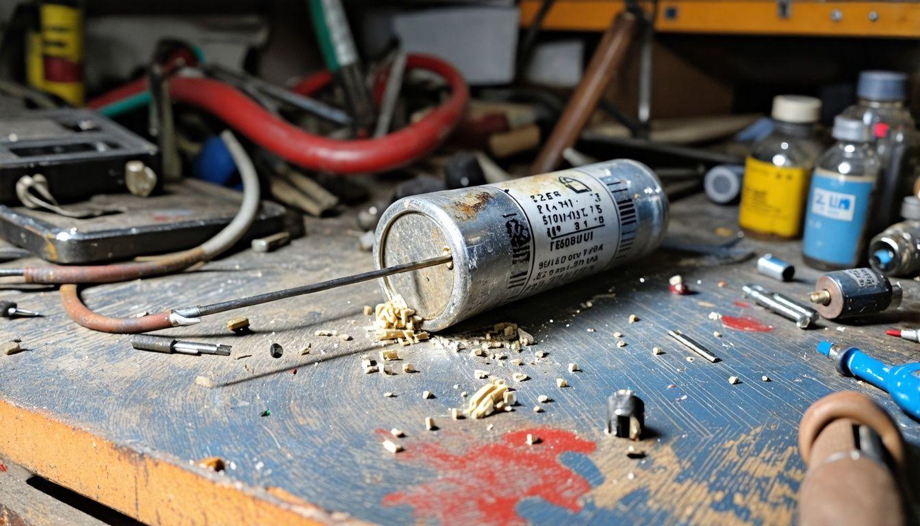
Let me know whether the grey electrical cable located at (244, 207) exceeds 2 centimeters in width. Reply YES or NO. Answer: NO
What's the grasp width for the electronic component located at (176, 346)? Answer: 0.5 centimeters
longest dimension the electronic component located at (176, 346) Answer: 4.2 centimeters
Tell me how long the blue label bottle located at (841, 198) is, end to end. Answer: 7.8 centimeters
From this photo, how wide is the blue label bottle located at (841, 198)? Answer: 3.3 centimeters
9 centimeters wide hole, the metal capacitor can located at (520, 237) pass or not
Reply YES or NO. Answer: YES
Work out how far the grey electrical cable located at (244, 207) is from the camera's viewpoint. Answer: 59.2 centimeters
